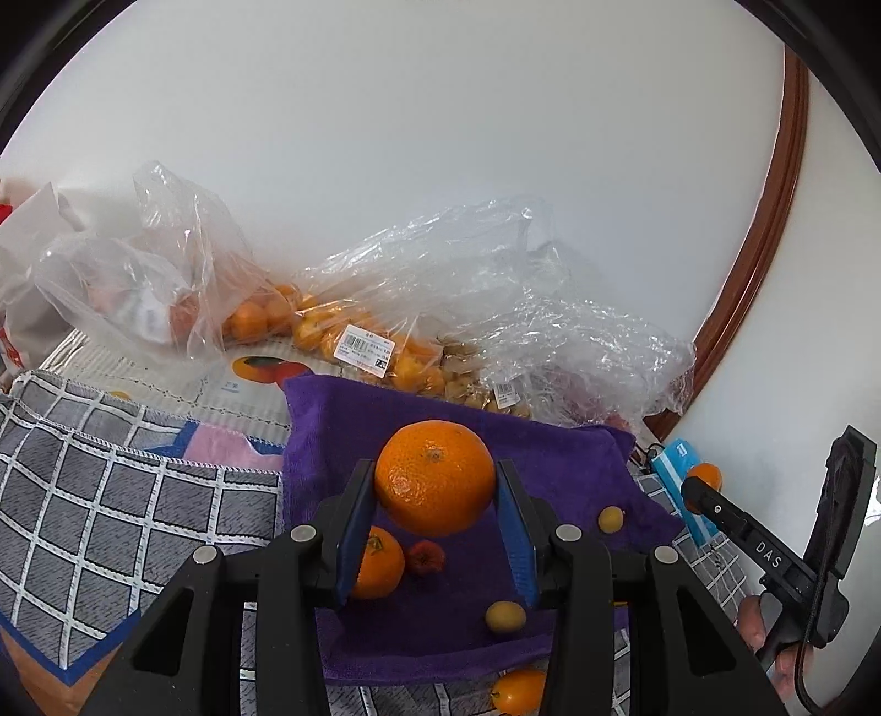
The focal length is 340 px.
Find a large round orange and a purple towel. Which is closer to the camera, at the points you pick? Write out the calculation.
Large round orange: pixel (435, 478), depth ≈ 10.2 cm
Purple towel: pixel (556, 463), depth ≈ 33.9 cm
Comparison: 10.2 < 33.9
Answer: large round orange
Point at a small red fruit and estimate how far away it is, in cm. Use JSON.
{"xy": [425, 558], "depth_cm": 17.9}
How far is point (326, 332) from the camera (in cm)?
32.7
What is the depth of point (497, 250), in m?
0.330
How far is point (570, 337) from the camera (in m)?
0.344
